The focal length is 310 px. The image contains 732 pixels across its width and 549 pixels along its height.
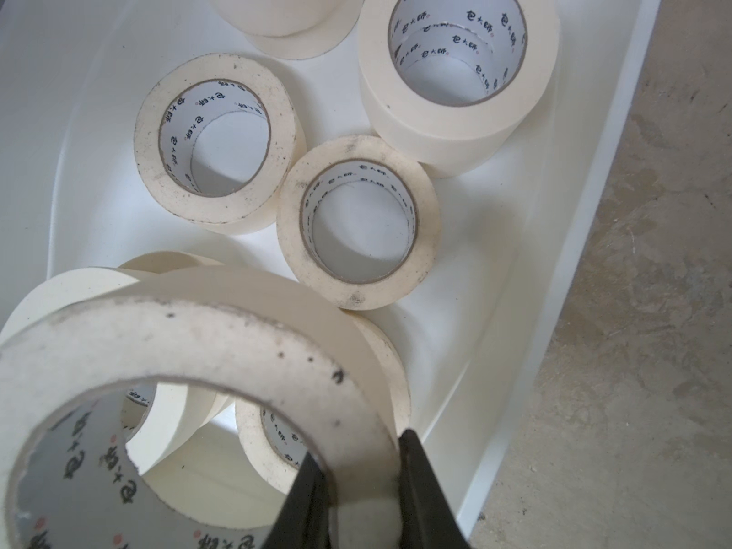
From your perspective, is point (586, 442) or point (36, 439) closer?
point (36, 439)

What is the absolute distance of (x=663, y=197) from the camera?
0.247 metres

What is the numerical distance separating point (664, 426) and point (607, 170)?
0.205m

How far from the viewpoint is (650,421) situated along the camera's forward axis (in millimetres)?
236

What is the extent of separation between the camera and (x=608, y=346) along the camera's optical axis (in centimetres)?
24.0

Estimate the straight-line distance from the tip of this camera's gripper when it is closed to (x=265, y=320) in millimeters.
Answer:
55

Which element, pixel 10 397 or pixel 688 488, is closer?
pixel 10 397

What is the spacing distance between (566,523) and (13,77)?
454mm

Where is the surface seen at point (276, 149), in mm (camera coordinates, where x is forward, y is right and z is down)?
(213, -62, -81)

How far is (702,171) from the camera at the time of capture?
9.75 inches

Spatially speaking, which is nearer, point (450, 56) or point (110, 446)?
point (110, 446)

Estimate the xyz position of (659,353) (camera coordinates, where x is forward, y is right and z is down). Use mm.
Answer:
(239, 225, 57)

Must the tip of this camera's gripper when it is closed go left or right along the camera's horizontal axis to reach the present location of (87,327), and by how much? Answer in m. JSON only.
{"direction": "left", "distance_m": 0.059}

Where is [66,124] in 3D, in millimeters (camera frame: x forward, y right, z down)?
(205, -202, -94)

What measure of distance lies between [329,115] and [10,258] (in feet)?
0.780

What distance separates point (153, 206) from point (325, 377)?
0.833ft

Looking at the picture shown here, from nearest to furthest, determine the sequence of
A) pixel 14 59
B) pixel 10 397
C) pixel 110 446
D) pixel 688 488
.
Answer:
pixel 10 397 → pixel 110 446 → pixel 14 59 → pixel 688 488

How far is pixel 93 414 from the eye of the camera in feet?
0.299

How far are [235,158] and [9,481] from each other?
225 mm

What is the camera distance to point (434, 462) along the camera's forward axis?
0.612 ft

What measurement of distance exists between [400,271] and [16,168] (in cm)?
24.8

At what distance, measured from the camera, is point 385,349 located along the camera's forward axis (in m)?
0.202

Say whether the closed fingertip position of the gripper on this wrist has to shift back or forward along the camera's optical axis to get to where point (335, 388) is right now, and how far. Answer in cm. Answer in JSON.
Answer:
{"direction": "back", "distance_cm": 2.6}

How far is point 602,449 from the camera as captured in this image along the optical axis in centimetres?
23.6

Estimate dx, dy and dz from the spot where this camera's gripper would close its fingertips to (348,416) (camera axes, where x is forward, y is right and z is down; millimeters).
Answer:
(-24, -4, -20)

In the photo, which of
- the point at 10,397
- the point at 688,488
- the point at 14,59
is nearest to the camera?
the point at 10,397

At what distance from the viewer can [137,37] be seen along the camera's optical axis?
224mm
